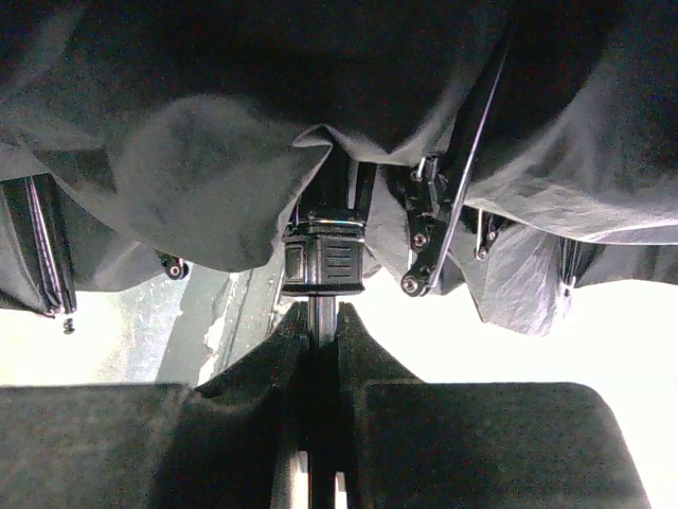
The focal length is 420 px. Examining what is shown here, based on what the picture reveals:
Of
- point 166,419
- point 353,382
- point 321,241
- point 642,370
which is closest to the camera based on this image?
point 166,419

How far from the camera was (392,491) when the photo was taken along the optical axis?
0.029m

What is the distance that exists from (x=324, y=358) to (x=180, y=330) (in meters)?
0.501

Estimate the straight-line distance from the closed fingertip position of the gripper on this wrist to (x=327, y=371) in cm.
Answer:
6.4

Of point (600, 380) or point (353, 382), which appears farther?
point (600, 380)

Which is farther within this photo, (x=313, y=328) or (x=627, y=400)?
(x=627, y=400)

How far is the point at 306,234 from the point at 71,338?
1.803ft

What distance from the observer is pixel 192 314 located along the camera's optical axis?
55.6cm

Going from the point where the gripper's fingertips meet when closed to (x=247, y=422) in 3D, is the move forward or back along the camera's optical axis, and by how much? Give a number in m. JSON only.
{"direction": "back", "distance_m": 0.106}

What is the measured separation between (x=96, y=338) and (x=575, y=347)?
64.5 cm

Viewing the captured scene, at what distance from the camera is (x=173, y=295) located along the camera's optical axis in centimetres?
56.4

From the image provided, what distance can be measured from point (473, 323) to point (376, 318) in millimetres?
136

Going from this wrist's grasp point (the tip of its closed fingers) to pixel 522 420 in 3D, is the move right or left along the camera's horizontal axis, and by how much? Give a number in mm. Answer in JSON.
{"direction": "right", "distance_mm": 20}

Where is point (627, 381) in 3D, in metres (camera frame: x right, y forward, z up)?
(0.391, 0.562, -0.170)

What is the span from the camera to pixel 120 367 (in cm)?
52.0

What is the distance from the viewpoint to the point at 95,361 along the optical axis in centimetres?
52.0

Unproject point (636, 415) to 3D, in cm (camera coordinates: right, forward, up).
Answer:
(38.9, 54.4, -20.9)

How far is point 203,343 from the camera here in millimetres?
541

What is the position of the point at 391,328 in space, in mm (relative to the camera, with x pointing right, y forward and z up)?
(68, 570, -98)

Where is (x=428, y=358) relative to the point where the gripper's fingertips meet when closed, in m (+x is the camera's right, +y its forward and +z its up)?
(0.122, 0.407, -0.117)

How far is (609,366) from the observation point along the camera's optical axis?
0.569 meters

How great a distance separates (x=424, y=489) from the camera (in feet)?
0.095

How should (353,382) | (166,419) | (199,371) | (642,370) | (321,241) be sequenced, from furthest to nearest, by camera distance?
(642,370) → (199,371) → (321,241) → (353,382) → (166,419)

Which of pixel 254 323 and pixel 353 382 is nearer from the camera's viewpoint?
pixel 353 382

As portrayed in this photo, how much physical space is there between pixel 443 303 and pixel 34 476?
586mm

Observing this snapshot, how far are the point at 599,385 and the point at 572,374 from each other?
0.037 metres

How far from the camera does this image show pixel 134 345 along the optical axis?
0.533 meters
